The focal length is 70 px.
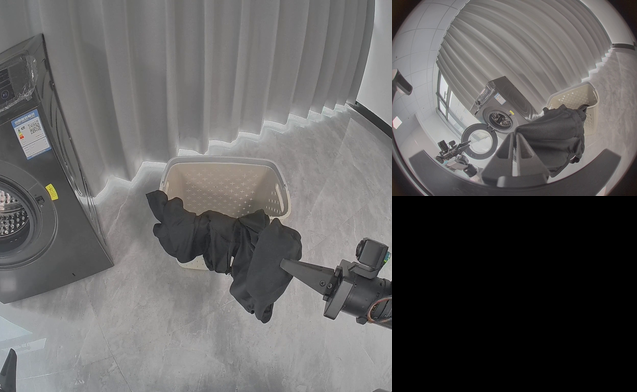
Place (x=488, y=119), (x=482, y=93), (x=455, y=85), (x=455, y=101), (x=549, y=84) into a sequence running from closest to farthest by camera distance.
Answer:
(x=482, y=93)
(x=488, y=119)
(x=549, y=84)
(x=455, y=85)
(x=455, y=101)

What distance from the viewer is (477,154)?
0.55 meters

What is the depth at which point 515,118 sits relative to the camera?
0.66 m

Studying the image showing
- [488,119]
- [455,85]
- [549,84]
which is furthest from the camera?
[455,85]

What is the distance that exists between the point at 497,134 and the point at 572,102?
3.275ft

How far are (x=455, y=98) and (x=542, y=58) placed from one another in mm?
2655

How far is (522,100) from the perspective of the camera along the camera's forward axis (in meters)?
0.86

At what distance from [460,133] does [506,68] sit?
13.532ft

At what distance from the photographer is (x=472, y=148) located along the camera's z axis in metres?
0.55

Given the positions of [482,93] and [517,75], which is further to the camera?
[517,75]

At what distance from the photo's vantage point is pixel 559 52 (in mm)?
656

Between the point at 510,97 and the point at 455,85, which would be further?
the point at 455,85

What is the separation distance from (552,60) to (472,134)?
4.339 feet

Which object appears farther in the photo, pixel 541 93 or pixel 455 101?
pixel 455 101

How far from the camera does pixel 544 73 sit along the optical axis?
0.80m

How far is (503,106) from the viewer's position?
62.8cm

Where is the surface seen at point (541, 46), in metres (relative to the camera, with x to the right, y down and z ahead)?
(0.330, -0.627, 0.657)

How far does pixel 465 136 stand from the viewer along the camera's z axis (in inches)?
22.66

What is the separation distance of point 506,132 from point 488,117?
30.7 centimetres

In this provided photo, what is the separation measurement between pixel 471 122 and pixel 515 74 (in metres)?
2.29

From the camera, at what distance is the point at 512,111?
0.63 m

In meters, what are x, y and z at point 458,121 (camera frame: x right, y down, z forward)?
(-2.330, 1.002, 2.153)

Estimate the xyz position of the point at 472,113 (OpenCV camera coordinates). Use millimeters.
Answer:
(-565, 218, 790)
